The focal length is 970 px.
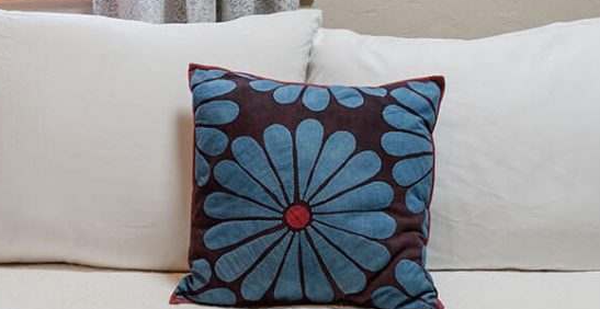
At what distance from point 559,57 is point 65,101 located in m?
0.83

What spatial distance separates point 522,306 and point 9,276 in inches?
31.0

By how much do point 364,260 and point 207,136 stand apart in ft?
0.97

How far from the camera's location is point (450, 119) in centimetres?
162

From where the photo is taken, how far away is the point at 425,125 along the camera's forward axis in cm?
149

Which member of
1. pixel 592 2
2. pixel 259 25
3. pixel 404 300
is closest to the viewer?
pixel 404 300

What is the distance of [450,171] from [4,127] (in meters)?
0.73

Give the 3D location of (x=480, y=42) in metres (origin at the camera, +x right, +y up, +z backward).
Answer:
(0.32, 0.20, -1.72)

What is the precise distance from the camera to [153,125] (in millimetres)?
1550

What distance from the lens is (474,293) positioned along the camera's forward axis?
1.49m

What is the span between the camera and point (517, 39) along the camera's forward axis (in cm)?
171

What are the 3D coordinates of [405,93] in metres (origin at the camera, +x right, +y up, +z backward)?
(0.16, 0.09, -1.51)

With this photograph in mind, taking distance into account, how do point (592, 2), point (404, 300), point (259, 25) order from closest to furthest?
point (404, 300), point (259, 25), point (592, 2)

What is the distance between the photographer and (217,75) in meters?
1.51

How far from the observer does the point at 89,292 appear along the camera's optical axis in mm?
1465

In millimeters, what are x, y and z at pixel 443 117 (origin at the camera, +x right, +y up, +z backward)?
(238, 62, -1619)

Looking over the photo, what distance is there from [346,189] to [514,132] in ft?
1.16

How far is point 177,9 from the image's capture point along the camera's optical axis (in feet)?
6.62

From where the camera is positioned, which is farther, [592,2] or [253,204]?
[592,2]

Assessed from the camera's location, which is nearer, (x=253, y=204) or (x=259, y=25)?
(x=253, y=204)

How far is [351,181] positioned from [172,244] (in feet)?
1.04

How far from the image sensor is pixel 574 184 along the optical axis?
158cm
